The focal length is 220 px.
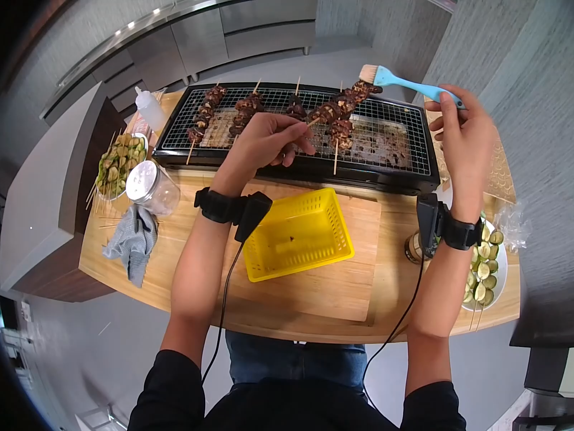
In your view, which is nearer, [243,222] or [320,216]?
[243,222]

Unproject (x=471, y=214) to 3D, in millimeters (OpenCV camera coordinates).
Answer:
(197, -1, 178)

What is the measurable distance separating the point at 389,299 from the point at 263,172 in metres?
0.339

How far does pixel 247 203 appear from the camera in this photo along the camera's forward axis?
0.926 feet

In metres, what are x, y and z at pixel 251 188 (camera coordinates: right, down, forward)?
(-0.067, -0.051, 0.414)

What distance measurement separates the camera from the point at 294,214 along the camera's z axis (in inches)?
14.91

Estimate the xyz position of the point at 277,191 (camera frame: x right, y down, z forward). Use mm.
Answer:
(-19, -45, 411)

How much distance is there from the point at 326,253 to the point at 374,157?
9.05 inches

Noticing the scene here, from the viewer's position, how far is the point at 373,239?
366mm

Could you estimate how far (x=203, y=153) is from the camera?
0.406 m

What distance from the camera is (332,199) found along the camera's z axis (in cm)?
34.4

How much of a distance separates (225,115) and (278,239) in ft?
1.137

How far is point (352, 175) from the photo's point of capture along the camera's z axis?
0.421 meters

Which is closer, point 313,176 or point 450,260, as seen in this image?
point 450,260

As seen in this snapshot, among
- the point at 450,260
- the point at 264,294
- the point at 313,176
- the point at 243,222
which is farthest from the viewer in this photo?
the point at 313,176

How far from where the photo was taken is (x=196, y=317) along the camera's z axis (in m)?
0.288

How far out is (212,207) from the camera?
10.43 inches

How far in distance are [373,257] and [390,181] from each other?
0.544 feet

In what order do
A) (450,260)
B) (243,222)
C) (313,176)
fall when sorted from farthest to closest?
(313,176) → (243,222) → (450,260)

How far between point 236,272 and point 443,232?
1.062ft

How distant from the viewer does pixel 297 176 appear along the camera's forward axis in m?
0.429

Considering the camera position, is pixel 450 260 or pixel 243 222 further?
pixel 243 222

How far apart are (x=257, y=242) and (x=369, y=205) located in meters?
0.213
